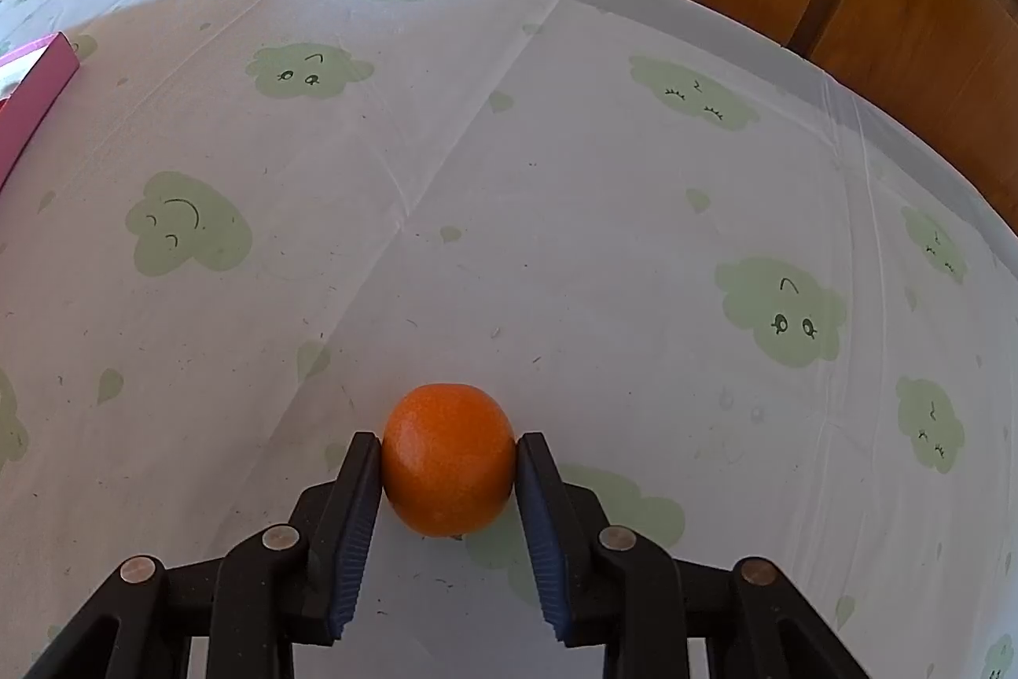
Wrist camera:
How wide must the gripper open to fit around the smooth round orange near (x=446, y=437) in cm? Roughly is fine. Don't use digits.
three centimetres
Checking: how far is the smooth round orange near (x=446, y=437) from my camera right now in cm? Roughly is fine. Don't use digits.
eleven centimetres
